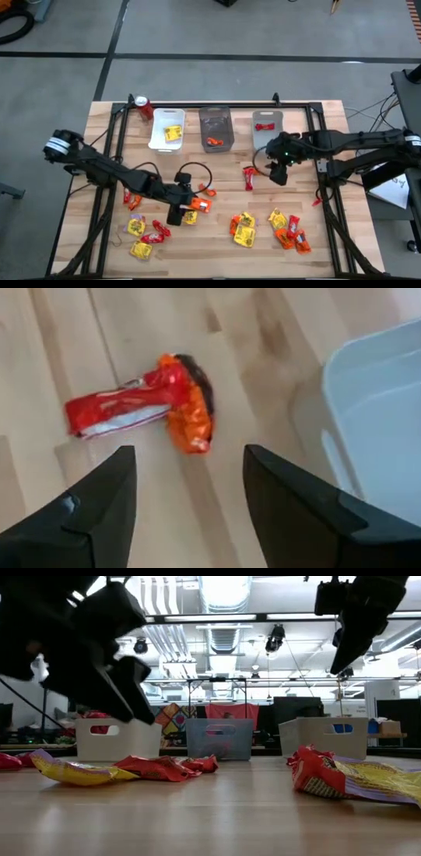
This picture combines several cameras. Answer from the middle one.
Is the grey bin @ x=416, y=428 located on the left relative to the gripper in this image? No.
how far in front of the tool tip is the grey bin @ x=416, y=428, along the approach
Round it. About 13 centimetres.
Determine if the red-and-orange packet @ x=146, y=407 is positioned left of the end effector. Yes.
